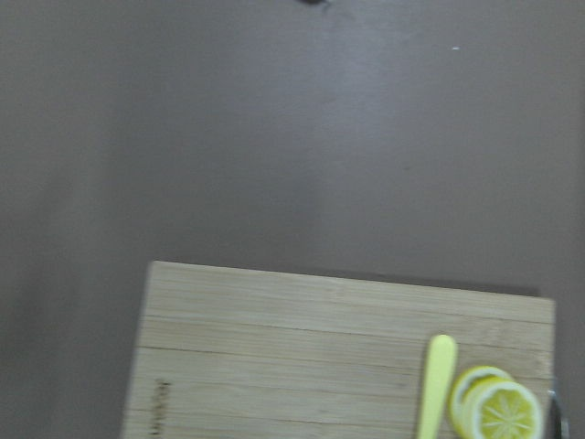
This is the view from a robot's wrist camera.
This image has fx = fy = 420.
### Range to the point at [472, 237]?
367 mm.

### Is the point at [114, 139] more than 200 mm from where the picture was taken?
Yep.

### What's the camera depth reading for the point at [509, 80]?
388 mm.

### Give the depth of the point at [161, 68] relative to the camera.
360 mm.

### What's the range from the camera to the point at [414, 419]?
326 mm.

### What's the spatial distance between the point at [161, 68] and the point at [509, 80]?
312 mm.

### Depth of the point at [134, 46] from the viewer?
360 mm.

### What's the distance from my viewpoint to the point at [293, 362]?
325 mm.

